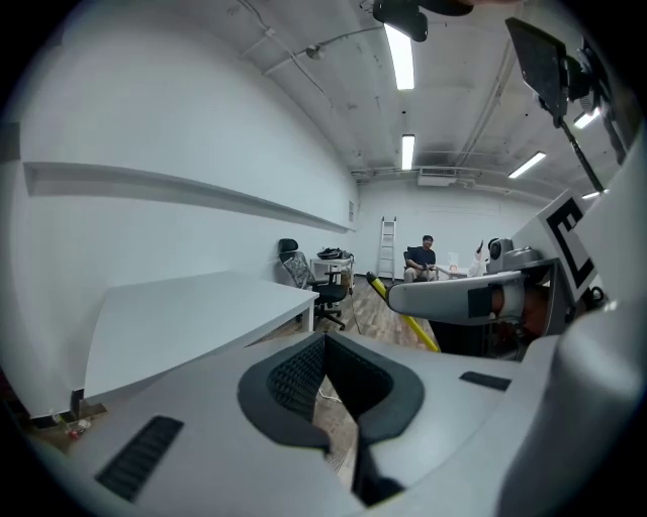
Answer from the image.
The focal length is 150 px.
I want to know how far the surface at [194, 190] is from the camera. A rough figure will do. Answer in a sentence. It's about 0.94 meters away.
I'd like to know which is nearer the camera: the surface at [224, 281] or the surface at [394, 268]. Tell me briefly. Looks like the surface at [224, 281].
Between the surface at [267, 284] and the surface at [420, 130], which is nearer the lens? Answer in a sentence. The nearer one is the surface at [267, 284].
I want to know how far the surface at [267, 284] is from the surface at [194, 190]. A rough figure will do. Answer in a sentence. It's about 0.96 meters.
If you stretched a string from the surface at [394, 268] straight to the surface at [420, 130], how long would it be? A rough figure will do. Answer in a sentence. The distance is about 3.35 meters.
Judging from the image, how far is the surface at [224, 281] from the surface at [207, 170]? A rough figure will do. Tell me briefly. Just about 0.86 meters.
